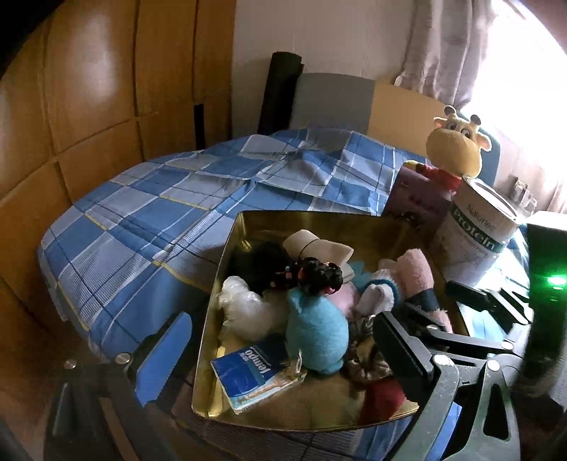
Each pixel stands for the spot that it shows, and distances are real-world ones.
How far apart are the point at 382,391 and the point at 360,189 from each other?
449 millimetres

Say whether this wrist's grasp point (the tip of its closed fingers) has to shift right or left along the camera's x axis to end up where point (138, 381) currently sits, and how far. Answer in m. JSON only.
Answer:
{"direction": "left", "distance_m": 0.050}

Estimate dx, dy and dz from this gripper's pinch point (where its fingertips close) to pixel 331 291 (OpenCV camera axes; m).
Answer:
(0.042, 0.002, 0.048)

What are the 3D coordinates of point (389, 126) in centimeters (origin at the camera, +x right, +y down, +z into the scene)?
(49.6, -55.4, 79.3)

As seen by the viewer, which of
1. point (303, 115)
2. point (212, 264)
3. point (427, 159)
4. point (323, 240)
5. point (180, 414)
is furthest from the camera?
point (303, 115)

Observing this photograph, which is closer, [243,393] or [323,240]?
[243,393]

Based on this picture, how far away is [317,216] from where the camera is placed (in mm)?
327

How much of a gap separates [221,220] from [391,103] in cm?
94.7

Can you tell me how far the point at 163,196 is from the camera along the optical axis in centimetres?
45.3

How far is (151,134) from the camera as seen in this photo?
0.743 metres

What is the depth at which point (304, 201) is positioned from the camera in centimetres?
43.6

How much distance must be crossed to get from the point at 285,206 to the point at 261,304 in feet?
0.831

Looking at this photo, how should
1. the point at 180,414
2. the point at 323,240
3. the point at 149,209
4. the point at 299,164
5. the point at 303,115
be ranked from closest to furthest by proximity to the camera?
the point at 180,414
the point at 323,240
the point at 149,209
the point at 299,164
the point at 303,115

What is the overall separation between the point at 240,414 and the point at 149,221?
0.376 metres

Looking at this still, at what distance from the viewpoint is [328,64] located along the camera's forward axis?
0.878 m

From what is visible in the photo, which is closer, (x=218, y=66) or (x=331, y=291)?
(x=331, y=291)

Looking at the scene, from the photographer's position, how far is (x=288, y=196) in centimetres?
44.9

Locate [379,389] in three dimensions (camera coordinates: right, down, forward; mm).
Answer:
(99, 143, 170)

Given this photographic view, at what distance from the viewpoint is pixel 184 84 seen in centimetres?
77.1

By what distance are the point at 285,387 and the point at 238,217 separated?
23.1cm

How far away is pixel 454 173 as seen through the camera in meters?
0.262

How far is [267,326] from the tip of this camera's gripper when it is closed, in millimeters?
87

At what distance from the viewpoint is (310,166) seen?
556 mm

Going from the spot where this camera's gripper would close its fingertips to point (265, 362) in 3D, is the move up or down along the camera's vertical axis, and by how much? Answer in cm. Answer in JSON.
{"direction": "down", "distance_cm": 6.8}

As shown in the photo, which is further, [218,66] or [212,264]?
[218,66]

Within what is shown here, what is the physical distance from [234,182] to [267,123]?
30.58 inches

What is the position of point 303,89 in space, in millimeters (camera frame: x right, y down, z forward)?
(109, -778, 865)
